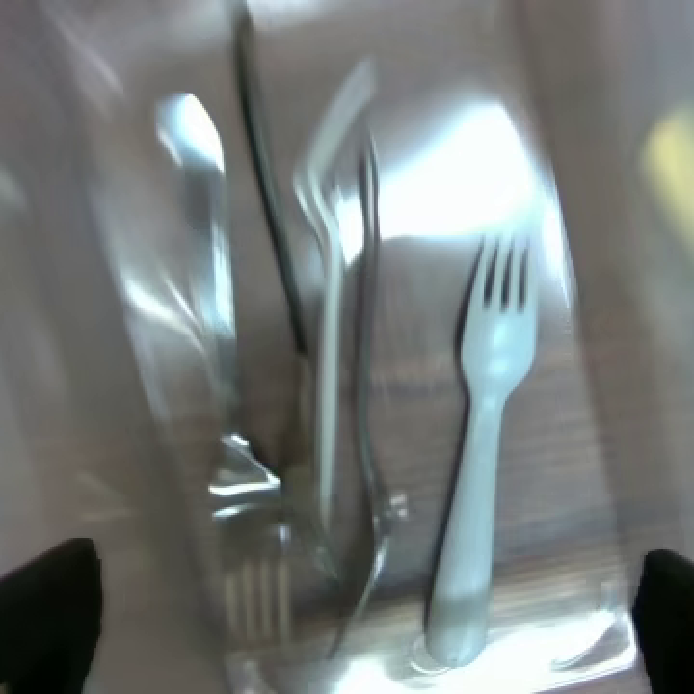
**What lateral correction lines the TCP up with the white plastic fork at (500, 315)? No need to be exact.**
5 cm to the right

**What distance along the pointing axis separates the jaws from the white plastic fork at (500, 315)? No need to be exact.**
~14 cm

